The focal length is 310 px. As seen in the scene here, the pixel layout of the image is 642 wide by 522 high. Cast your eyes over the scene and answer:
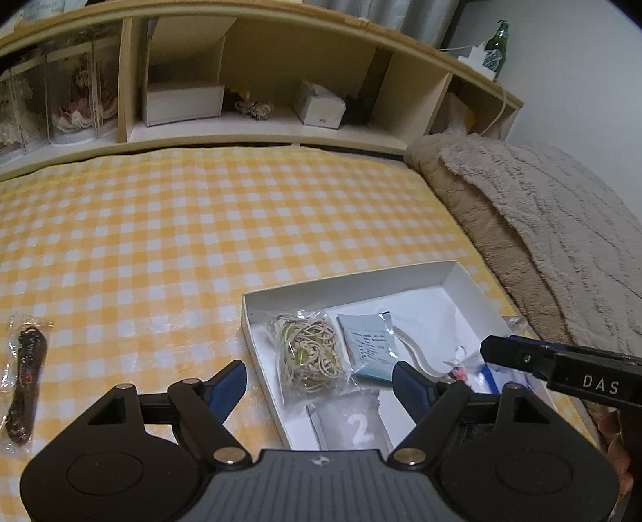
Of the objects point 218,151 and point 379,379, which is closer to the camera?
point 379,379

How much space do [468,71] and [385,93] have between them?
10.97 inches

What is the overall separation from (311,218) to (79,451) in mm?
441

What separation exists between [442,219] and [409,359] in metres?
0.361

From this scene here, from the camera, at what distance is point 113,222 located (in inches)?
13.88

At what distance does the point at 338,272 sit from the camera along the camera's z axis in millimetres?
407

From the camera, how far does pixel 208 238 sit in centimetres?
38.4

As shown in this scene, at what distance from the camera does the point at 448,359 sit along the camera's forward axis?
0.323 metres

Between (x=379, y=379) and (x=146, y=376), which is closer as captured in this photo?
(x=146, y=376)

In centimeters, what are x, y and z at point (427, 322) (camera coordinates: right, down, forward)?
(13.8, 7.8, 37.3)

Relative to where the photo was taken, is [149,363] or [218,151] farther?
[218,151]

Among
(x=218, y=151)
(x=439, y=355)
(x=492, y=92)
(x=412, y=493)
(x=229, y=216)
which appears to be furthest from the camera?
(x=492, y=92)

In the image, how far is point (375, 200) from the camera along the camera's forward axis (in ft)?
1.829

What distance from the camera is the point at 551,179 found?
469 millimetres

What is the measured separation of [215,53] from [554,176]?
76.4cm

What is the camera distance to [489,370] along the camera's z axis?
0.305 m

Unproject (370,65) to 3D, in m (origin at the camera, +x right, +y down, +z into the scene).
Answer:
(0.147, -0.593, 0.773)

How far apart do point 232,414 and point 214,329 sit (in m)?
0.094

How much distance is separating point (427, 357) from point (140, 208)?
0.433 metres

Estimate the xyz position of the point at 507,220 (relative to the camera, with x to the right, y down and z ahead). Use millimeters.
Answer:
(349, -85, 493)

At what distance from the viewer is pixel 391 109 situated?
805 mm

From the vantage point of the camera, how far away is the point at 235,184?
475 mm

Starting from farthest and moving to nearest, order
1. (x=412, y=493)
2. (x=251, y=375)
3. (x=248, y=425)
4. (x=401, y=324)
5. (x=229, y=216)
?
(x=229, y=216)
(x=401, y=324)
(x=251, y=375)
(x=248, y=425)
(x=412, y=493)
